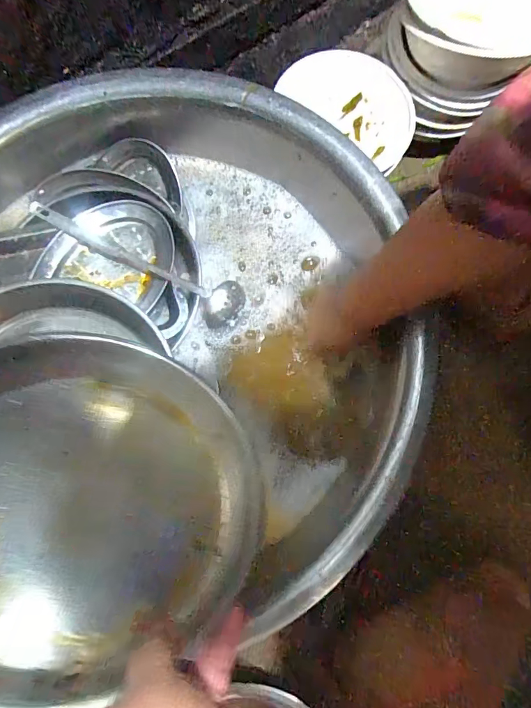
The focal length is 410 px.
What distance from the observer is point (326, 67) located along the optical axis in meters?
0.595

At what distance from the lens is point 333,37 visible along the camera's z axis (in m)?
0.769

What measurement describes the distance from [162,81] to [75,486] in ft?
1.625

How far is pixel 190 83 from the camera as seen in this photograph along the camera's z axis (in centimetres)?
51.8

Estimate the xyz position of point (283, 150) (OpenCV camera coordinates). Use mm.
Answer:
(23, -269, 538)

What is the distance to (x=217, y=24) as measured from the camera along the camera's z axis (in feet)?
2.134

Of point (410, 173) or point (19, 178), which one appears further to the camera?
point (410, 173)

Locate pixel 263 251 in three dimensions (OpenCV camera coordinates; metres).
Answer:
(-0.002, -0.144, 0.571)

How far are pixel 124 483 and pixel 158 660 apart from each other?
0.151 metres

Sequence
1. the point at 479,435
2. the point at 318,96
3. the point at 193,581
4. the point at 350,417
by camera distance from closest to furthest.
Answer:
the point at 193,581
the point at 479,435
the point at 350,417
the point at 318,96

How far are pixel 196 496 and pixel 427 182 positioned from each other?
62.3 centimetres

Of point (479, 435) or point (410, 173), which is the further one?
point (410, 173)

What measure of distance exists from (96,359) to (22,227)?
254mm

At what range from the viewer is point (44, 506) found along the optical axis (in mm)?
309

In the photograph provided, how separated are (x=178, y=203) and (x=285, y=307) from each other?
0.724 ft

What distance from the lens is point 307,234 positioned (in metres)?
0.572

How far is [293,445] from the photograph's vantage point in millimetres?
498

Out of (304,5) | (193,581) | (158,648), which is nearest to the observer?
(158,648)

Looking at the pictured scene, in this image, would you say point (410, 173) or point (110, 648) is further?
point (410, 173)

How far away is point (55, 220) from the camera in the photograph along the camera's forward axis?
1.731ft

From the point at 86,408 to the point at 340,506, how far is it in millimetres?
290

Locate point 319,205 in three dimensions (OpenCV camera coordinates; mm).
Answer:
(73, -200, 550)

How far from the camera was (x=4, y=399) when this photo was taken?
1.140ft
